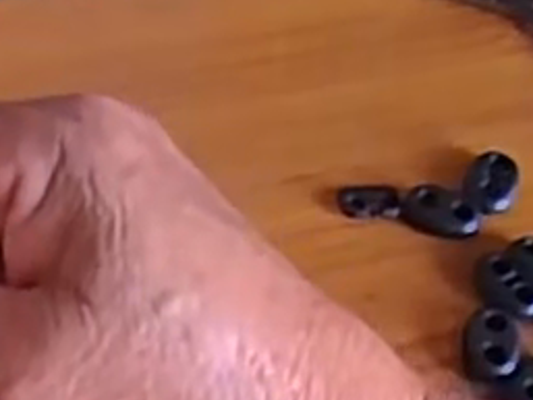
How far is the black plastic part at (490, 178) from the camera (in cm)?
40.4
